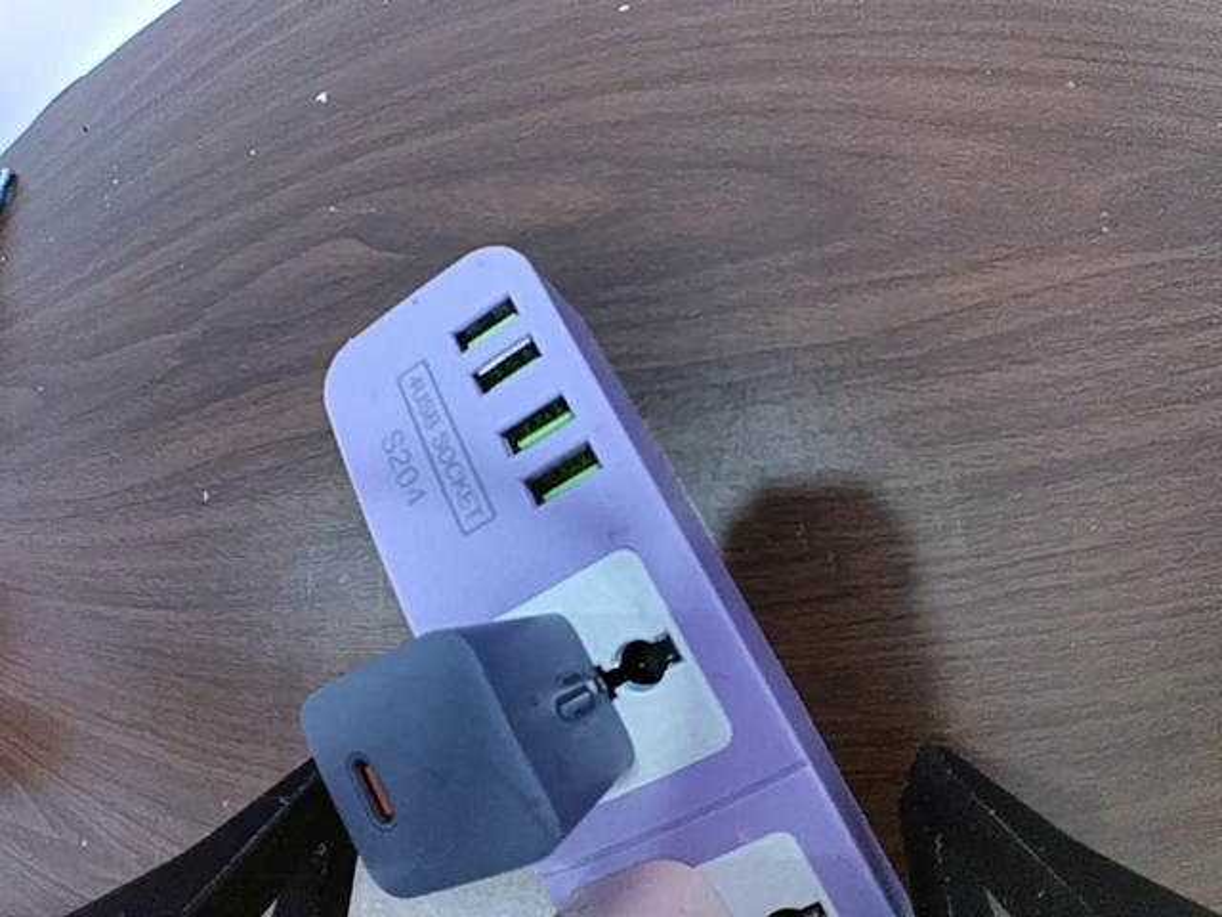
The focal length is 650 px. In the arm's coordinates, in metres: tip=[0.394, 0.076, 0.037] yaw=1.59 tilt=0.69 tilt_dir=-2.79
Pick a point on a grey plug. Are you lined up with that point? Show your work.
Grey plug: at (468, 774)
Where the gripper would land if lowered straight down: (630, 801)
Error right in the picture: about -0.006 m
Error up in the picture: about 0.013 m
Picture right, in the arm's axes = (cos(yaw), sin(yaw)) = (cos(1.59), sin(1.59)) = (-0.019, 1.000)
Picture up, in the arm's axes = (-sin(yaw), cos(yaw)) = (-1.000, -0.019)
Move = error right * picture right + error up * picture up = -0.006 * (-0.019, 1.000) + 0.013 * (-1.000, -0.019) = (-0.013, -0.006) m
New position = tip + move = (0.394, 0.076) + (-0.013, -0.006) = (0.381, 0.070) m
Length of the move = sqrt((-0.013)^2 + (-0.006)^2) = 0.014 m
Lined up (within 0.02 m)? 0.014 < 0.02, so yes
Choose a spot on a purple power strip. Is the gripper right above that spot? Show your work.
Purple power strip: at (575, 497)
Where the gripper would land if lowered straight down: (630, 801)
Error right in the picture: about -0.005 m
Error up in the picture: about 0.048 m
Picture right, in the arm's axes = (cos(yaw), sin(yaw)) = (cos(1.59), sin(1.59)) = (-0.019, 1.000)
Picture up, in the arm's axes = (-sin(yaw), cos(yaw)) = (-1.000, -0.019)
Move = error right * picture right + error up * picture up = -0.005 * (-0.019, 1.000) + 0.048 * (-1.000, -0.019) = (-0.048, -0.006) m
New position = tip + move = (0.394, 0.076) + (-0.048, -0.006) = (0.346, 0.070) m
Length of the move = sqrt((-0.048)^2 + (-0.006)^2) = 0.048 m
Lined up (within 0.02 m)? 0.048 >= 0.02, so no
